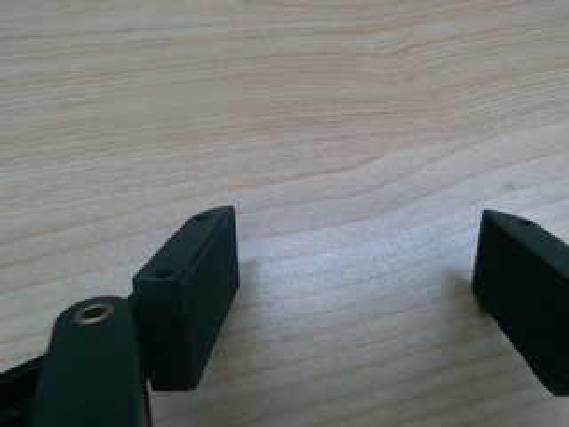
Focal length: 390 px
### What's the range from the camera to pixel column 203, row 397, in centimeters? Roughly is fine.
10 cm

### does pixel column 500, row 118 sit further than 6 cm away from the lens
yep

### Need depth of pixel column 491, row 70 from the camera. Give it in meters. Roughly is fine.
0.15 m

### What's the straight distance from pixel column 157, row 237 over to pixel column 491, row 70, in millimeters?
138 mm

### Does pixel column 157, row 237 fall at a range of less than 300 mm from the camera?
yep

